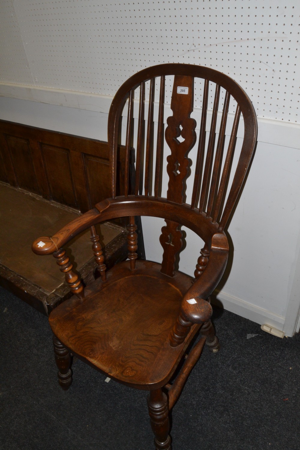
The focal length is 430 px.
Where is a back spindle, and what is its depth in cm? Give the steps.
Pixel: (209, 151)
Edges: (201, 211), (218, 85)
Size in pixels = √((218 − 201)² + (211 − 85)²) = 127 px
Actual size ≈ 37.4 cm
Distance = focal length × actual size / size in pixels = 430 × 37.4 / 127 = 126.6 cm
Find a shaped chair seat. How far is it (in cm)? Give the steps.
Pixel: (126, 324)
Edges: (59, 339), (179, 312)
Size in pixels = √((179 − 59)² + (339 − 312)²) = 123 px
Actual size ≈ 37.6 cm
Distance = focal length × actual size / size in pixels = 430 × 37.6 / 123 = 131.4 cm
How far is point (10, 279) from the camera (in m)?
1.546
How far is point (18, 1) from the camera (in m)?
1.547
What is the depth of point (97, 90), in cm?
154.6
